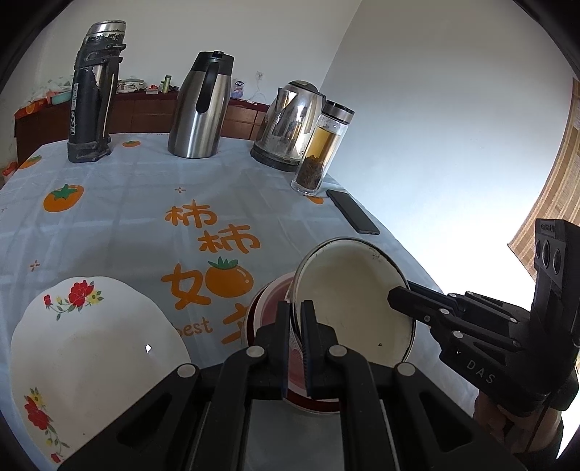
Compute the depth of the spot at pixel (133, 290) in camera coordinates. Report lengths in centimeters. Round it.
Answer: 15
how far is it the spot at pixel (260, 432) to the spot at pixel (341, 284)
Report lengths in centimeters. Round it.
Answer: 14
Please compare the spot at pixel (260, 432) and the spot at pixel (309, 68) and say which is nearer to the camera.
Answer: spot at pixel (260, 432)
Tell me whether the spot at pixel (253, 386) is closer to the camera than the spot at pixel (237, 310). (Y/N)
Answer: Y
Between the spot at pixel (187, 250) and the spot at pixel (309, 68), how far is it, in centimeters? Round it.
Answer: 278
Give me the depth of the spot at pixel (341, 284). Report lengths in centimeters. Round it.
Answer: 17
